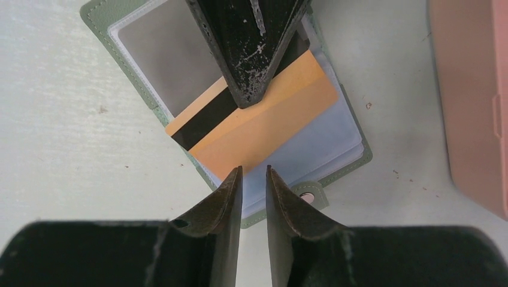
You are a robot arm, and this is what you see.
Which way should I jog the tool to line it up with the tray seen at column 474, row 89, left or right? right
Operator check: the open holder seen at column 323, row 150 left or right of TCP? right
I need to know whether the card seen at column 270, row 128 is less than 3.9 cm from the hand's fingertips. yes
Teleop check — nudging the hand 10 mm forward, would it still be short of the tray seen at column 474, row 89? yes
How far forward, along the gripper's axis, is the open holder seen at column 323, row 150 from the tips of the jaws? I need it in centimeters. 1.5
